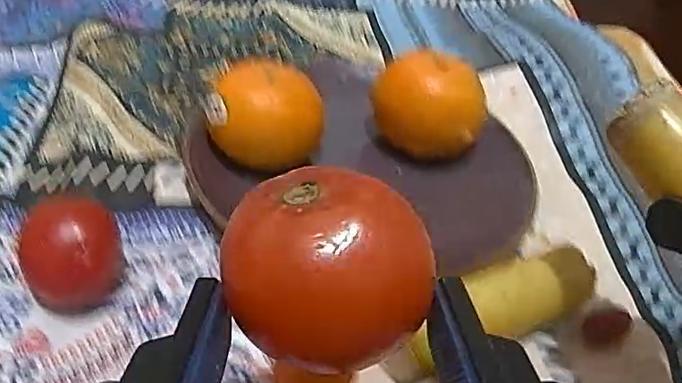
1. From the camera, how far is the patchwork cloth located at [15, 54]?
35.4 cm
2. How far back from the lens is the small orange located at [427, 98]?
30.0 cm
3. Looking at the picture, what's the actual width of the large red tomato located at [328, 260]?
4.3 cm
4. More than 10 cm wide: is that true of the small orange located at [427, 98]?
no
